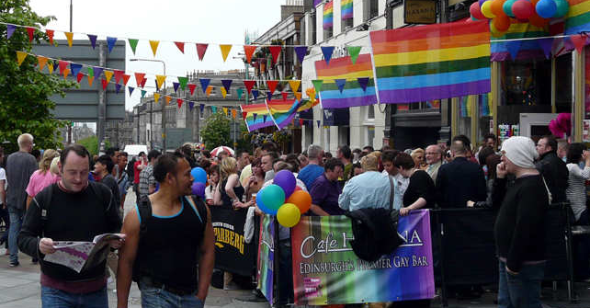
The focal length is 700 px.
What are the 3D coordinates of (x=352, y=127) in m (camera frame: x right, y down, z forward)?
(2.24, -1.04, 27.15)

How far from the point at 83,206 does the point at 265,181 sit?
4.96m

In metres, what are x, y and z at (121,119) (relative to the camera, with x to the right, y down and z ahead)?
(-4.10, -0.80, 16.41)

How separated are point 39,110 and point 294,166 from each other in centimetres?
696

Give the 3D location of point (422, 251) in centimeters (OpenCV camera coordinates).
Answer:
(140, 107, 766)

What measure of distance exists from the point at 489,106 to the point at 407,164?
7011 millimetres

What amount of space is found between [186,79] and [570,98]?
8.56m

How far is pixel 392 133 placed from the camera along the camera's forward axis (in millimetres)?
21307

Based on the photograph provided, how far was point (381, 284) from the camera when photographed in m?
7.50

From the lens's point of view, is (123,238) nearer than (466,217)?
Yes

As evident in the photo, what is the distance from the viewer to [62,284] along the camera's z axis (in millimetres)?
4245

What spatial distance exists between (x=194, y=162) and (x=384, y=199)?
5.96 m

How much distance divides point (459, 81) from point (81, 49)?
893 cm

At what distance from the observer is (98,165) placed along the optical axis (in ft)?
33.1

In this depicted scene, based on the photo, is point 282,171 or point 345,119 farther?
point 345,119

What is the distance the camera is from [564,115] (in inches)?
489

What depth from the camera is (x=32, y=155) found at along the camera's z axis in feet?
35.3

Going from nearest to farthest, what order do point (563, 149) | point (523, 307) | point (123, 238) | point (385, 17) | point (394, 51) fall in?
point (123, 238) → point (523, 307) → point (563, 149) → point (394, 51) → point (385, 17)

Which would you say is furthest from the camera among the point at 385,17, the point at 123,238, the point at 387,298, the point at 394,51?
the point at 385,17

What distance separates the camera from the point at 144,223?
162 inches

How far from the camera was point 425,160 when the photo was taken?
415 inches

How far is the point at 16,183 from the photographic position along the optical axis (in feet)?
33.9

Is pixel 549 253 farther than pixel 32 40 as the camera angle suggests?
No
